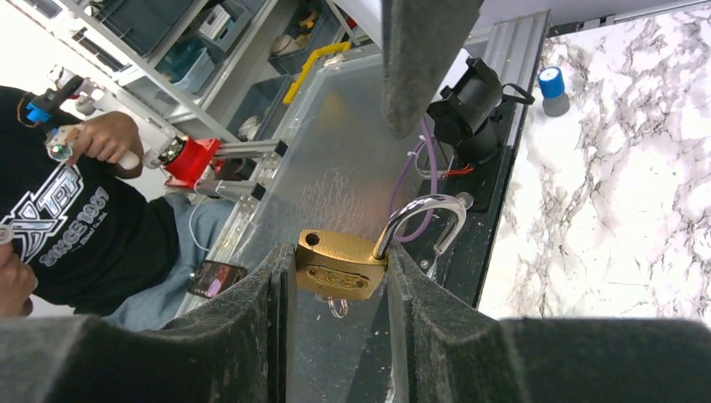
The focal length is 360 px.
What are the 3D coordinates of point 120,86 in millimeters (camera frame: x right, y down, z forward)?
(-1305, -642, 1982)

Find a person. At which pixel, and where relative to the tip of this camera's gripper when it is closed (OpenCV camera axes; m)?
[66,217], offset (-0.671, 0.014, 0.686)

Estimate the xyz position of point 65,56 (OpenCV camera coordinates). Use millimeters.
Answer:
(-1486, -748, 1832)

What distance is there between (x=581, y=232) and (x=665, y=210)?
79 millimetres

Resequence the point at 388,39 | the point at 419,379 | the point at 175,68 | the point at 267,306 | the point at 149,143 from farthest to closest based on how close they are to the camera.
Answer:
the point at 175,68 → the point at 149,143 → the point at 388,39 → the point at 267,306 → the point at 419,379

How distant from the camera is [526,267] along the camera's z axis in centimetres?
41.8

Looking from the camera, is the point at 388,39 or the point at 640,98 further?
the point at 640,98

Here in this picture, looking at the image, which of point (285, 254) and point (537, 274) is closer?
point (285, 254)

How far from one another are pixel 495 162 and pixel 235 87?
7.903 feet

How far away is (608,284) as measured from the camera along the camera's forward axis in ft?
1.20

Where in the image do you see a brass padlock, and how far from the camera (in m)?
(343, 264), 0.139 m

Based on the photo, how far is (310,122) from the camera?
0.84 meters

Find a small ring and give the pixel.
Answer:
(337,307)

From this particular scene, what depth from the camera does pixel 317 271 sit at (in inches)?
5.61

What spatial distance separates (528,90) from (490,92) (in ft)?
0.53

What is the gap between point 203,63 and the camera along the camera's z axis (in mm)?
1947

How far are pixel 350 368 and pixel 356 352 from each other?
2.1 cm

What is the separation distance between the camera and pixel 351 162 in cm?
68.6

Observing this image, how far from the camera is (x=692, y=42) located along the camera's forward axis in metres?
0.45

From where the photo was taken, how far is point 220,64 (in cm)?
202.9
